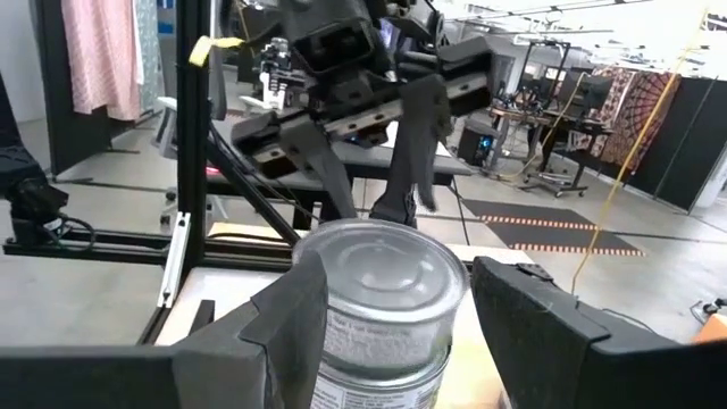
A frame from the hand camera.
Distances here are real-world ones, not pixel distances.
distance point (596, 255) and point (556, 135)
2.18 meters.
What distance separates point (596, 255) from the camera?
3.14 meters.
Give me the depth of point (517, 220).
3.52 meters.
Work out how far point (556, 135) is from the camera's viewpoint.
4.78 meters.
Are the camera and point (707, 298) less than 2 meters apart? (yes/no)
No.
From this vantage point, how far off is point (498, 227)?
3.30 meters.
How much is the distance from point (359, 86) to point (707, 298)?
3.66 meters.
